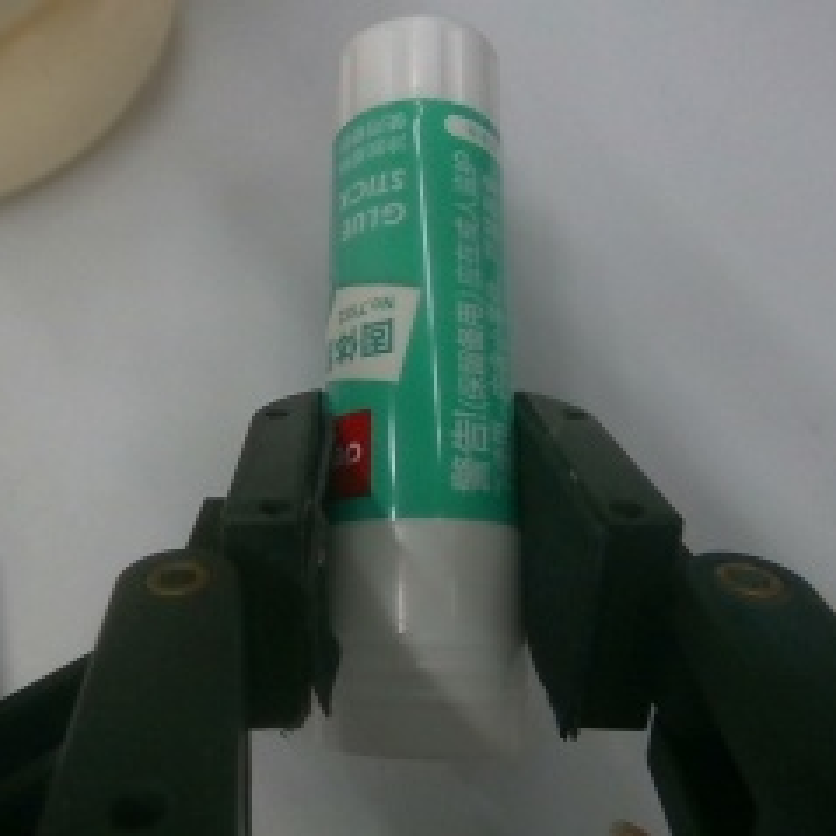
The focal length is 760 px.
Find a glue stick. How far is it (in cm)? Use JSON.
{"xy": [421, 540], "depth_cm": 7.7}
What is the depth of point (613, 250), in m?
0.149
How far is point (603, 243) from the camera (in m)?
0.149
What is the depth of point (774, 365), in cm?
14.3
